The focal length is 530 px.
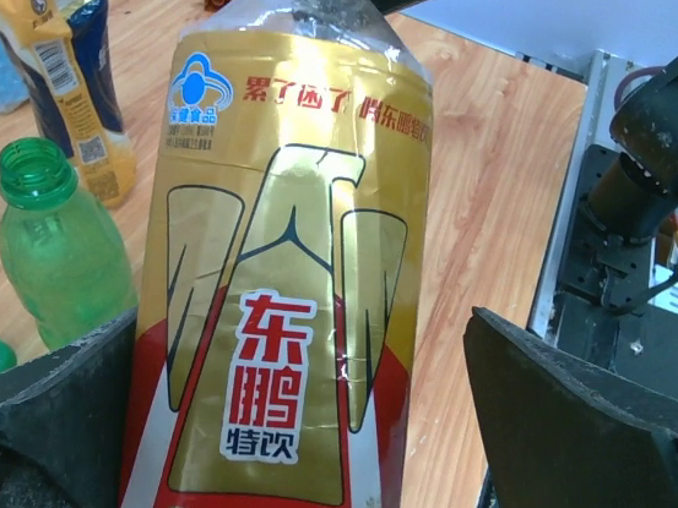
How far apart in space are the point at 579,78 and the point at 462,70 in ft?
0.592

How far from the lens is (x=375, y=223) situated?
0.103 meters

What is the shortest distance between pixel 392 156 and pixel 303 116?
0.020m

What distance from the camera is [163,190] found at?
10.4 cm

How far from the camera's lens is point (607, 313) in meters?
0.424

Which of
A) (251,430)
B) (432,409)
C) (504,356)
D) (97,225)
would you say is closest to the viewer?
(251,430)

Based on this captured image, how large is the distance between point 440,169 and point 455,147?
0.038 metres

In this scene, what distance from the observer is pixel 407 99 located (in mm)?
108

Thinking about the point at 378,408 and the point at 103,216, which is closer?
the point at 378,408

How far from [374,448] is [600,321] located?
1.236 ft

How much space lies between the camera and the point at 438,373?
37.1 centimetres

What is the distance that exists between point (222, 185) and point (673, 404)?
0.087m

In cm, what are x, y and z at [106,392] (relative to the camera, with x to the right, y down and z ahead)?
(-4.8, 2.9, 10.8)

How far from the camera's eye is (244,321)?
0.313 ft

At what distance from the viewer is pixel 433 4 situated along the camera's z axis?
2.367ft

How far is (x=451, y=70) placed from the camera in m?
0.604

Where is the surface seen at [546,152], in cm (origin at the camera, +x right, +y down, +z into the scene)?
(20.9, -10.3, 54.3)

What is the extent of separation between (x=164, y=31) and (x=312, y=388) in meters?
0.562

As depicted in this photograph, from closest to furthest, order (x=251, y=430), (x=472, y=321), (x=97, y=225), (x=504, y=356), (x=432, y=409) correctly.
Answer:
1. (x=251, y=430)
2. (x=504, y=356)
3. (x=472, y=321)
4. (x=97, y=225)
5. (x=432, y=409)

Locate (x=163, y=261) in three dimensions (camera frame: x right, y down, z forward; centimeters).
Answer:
(-3.4, 0.1, 10.1)

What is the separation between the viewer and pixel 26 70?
296 mm

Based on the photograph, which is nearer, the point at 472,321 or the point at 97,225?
the point at 472,321

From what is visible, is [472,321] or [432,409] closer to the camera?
[472,321]
